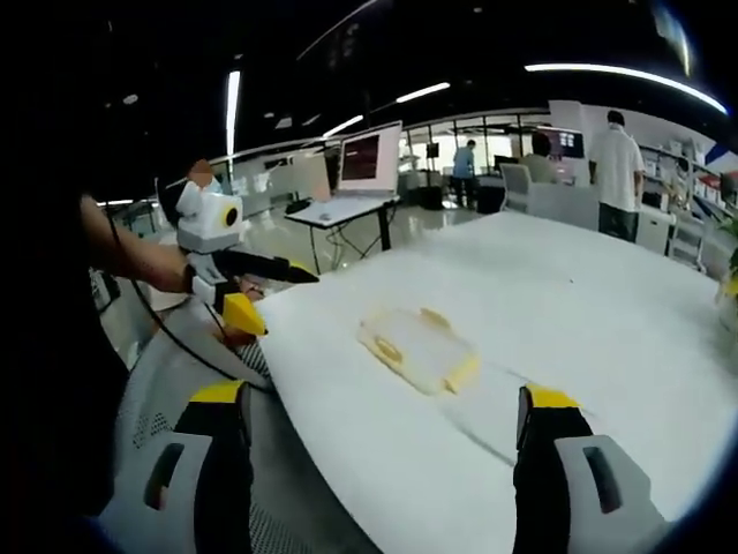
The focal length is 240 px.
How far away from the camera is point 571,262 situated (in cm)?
51.9

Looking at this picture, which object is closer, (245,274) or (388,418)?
(388,418)

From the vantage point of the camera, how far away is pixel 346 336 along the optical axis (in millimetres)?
398

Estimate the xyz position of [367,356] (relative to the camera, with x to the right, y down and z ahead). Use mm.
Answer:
(-16, 110, 350)

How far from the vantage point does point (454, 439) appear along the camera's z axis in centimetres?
21.0

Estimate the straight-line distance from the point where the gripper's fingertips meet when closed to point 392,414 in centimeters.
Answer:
15.9

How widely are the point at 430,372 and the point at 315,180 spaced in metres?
5.60

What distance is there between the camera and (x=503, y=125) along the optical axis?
165.69 inches

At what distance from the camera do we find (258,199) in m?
4.74

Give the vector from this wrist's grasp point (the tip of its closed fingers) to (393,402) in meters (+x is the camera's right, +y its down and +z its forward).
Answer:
(0.007, 0.090, 0.142)

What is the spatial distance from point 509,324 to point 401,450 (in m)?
0.26

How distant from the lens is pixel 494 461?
0.17m

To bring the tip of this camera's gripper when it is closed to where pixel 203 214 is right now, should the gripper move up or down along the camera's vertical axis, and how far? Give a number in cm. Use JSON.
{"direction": "up", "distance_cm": 13.0}

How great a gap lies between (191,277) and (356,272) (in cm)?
44.9

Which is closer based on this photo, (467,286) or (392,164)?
(467,286)

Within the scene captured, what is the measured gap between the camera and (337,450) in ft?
0.71

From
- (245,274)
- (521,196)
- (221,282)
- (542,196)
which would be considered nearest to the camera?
(221,282)

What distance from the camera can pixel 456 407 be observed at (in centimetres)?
24.6

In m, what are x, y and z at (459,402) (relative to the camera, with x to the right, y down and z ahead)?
(0.095, 0.142, 0.252)

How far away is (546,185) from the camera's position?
1105mm

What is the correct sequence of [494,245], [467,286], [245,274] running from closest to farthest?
[245,274] → [467,286] → [494,245]

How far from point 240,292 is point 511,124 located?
243.05 inches

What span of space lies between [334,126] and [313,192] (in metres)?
1.75

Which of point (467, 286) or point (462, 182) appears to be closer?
point (467, 286)

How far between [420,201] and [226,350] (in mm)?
5014

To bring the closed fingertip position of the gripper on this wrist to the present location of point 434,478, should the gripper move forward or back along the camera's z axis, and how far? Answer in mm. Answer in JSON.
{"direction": "forward", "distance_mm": 46}

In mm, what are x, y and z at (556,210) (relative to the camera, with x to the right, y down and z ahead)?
(1017, -404, 1086)
